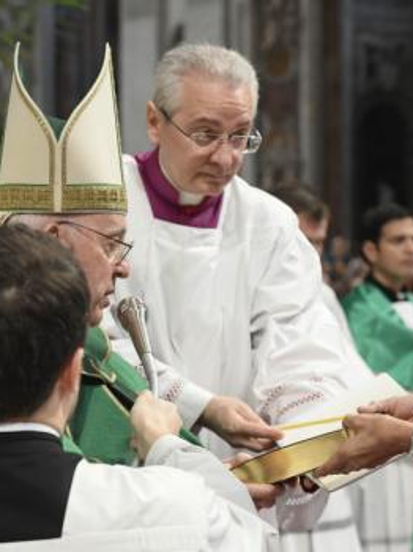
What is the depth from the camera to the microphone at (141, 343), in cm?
298.6
